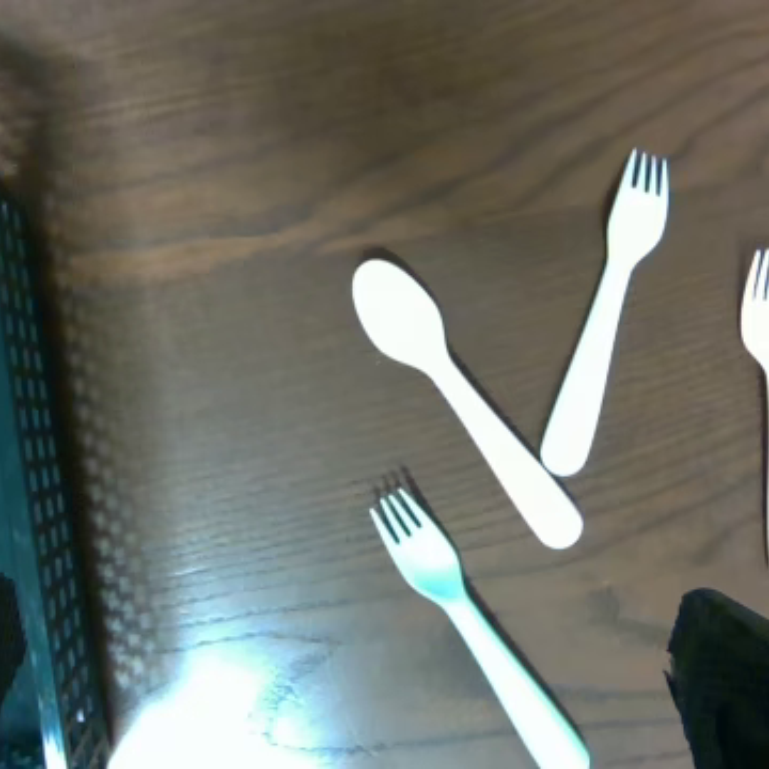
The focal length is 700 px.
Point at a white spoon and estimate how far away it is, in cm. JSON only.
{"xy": [396, 308], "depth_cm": 31.7}
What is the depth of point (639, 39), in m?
0.335
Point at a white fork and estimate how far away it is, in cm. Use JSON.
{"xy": [637, 216], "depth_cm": 32.4}
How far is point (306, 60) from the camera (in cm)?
32.8
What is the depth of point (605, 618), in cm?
32.4
